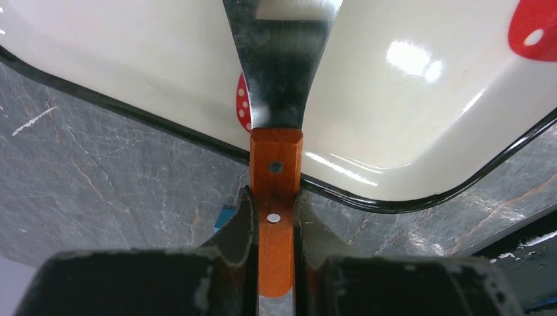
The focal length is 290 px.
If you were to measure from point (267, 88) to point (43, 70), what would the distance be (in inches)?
4.85

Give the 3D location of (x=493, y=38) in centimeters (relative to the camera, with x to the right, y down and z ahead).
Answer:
(7.9, -4.5, 10.6)

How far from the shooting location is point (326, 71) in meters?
0.128

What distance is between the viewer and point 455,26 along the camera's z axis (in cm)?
10.6

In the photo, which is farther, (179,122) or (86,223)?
(86,223)

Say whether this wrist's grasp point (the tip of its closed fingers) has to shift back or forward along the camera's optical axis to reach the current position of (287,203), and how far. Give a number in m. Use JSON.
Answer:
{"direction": "back", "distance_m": 0.031}

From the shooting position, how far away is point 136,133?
0.613 feet

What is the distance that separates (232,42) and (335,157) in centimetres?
7.9

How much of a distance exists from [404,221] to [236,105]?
5.22 inches

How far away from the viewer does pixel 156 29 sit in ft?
0.430

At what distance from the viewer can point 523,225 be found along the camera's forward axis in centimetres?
17.0

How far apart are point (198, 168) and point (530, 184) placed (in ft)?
0.643

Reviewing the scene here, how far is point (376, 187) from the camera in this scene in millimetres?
159

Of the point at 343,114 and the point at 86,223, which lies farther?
the point at 86,223

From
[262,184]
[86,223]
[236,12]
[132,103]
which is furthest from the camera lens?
[86,223]

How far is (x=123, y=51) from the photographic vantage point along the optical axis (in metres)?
0.142

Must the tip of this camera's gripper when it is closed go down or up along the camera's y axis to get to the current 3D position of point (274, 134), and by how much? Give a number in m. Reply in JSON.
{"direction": "up", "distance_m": 0.029}

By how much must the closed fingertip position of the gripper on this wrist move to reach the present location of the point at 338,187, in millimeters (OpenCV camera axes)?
(33, -2, 11)

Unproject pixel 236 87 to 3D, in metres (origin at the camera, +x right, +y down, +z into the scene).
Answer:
(-0.023, -0.036, 0.143)

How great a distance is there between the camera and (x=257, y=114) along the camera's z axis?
121mm

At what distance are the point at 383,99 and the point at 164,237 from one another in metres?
0.243

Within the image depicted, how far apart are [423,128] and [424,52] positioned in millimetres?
37

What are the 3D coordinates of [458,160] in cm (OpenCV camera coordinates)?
(8.4, 0.1, 13.5)

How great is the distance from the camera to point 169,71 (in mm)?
145

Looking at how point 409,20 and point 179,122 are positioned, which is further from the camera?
point 179,122

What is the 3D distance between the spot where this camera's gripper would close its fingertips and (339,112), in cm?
5.2

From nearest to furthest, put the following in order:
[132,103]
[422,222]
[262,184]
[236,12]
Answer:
[236,12], [262,184], [132,103], [422,222]
